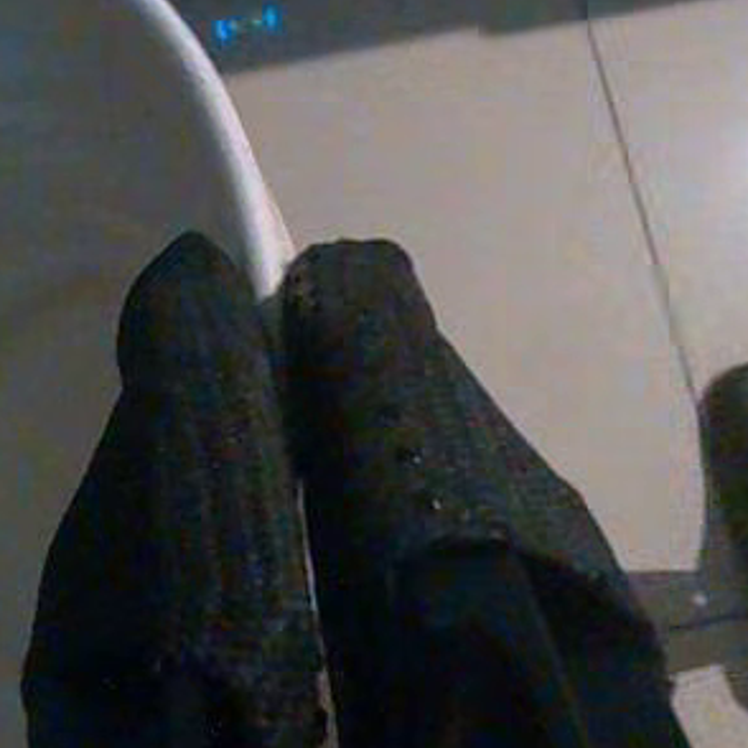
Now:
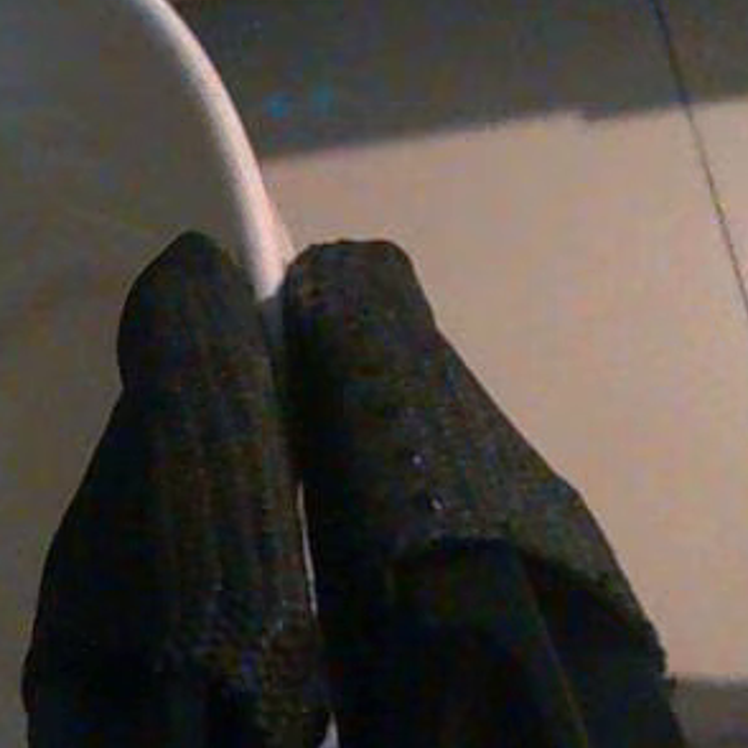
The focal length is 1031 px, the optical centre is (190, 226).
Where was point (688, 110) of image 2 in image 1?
[587, 23]
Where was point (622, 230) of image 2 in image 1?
[520, 146]
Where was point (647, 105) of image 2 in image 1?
[544, 20]
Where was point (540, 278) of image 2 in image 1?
[441, 197]
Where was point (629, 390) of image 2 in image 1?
[529, 304]
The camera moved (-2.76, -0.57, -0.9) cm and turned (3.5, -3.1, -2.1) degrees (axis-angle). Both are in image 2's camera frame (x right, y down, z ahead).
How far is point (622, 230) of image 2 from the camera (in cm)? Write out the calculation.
Match in image 1: (520, 146)
Lens distortion: small
Without the rotation = (520, 146) rotated by (-3.5, 3.1, 2.1) degrees = (583, 222)
Disparity in x = 583 - 622 = -39 px
Pixels from centre = 583 - 190 = 393 px
Depth = (focal length · move right - pixels from centre · move ahead) / disparity = (1031 · (-2.76) - 393 · (-0.9)) / (-39) = (-2845.56 - (-353.7)) / (-39) = -2491.86 / (-39) = 63.9 cm
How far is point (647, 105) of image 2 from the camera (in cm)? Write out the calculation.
Match in image 1: (544, 20)
Lens distortion: small
Without the rotation = (544, 20) rotated by (-3.5, 3.1, 2.1) degrees = (610, 95)
Disparity in x = 610 - 647 = -37 px
Pixels from centre = 610 - 190 = 420 px
Depth = (focal length · move right - pixels from centre · move ahead) / disparity = (1031 · (-2.76) - 420 · (-0.9)) / (-37) = (-2845.56 - (-378)) / (-37) = -2467.56 / (-37) = 66.7 cm
